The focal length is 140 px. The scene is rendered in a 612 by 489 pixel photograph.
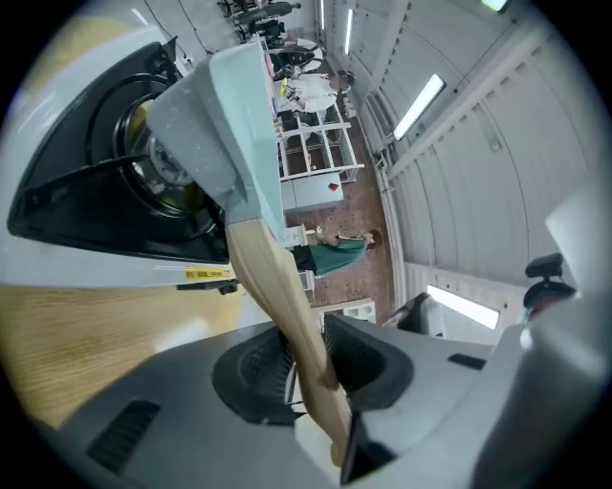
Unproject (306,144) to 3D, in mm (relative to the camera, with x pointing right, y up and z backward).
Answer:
(-16, 2218, -2804)

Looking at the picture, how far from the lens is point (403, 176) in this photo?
238.5cm

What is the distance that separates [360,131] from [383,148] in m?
0.978

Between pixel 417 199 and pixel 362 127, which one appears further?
pixel 362 127

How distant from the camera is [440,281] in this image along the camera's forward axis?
1.785 m

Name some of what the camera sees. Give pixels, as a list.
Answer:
- handle (277, 287)
- black burner (106, 180)
- pan (224, 105)

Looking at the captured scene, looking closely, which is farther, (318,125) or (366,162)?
(366,162)

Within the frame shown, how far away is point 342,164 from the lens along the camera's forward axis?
9.292ft

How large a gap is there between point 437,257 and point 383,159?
6.746ft

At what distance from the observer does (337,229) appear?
288.4 cm

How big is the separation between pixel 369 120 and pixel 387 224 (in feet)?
7.647

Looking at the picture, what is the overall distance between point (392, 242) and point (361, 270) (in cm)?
83.7

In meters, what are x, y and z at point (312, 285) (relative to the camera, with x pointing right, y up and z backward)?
(0.086, -0.695, -2.439)

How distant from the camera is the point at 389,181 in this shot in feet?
9.396

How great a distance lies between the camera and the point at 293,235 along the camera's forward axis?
2398mm

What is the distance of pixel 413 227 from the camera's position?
2436mm

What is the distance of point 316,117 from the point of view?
95.97 inches
